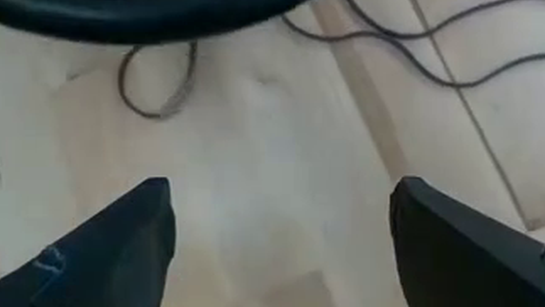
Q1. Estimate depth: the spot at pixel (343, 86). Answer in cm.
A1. Depth: 25.3cm.

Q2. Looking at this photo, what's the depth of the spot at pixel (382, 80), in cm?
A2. Depth: 25.3cm.

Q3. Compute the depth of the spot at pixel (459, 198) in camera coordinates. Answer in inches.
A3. I'd estimate 9.6in.

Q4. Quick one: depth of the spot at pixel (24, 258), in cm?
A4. It's 24.6cm away.

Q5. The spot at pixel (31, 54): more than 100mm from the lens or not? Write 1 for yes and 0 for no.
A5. 1

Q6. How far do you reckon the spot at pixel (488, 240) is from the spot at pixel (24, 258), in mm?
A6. Close to 221mm.

